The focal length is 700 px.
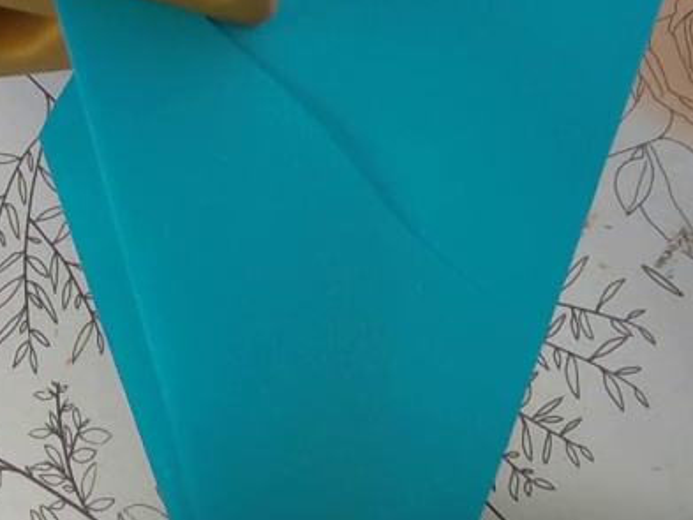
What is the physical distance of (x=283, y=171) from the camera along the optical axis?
8.9cm

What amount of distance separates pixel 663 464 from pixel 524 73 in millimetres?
64

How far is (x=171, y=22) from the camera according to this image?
0.076m

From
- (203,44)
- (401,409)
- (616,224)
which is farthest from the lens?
(616,224)

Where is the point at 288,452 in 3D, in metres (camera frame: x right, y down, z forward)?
(-0.008, 0.026, 0.090)

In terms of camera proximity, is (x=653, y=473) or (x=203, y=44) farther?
(x=653, y=473)

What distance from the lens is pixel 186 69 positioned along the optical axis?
7.9cm

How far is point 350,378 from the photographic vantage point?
96 millimetres

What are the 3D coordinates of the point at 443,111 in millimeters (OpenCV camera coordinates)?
(14, -21, 104)

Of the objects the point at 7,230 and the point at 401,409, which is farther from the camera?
the point at 7,230

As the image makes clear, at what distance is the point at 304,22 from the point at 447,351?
0.051 metres

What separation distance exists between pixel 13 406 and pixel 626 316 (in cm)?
10.4

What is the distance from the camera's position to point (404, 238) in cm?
10.2

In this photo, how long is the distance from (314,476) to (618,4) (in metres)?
0.087

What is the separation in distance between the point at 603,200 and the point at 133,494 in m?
0.094

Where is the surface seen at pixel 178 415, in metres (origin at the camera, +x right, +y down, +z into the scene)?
(-0.021, 0.019, 0.084)

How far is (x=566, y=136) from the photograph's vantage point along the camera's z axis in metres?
0.115

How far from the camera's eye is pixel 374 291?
0.323 ft

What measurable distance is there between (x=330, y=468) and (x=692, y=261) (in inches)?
2.81

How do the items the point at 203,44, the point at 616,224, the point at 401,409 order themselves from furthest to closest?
the point at 616,224, the point at 401,409, the point at 203,44

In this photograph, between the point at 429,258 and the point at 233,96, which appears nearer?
the point at 233,96

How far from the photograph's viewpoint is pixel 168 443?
4.30 inches

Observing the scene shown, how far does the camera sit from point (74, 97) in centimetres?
12.9
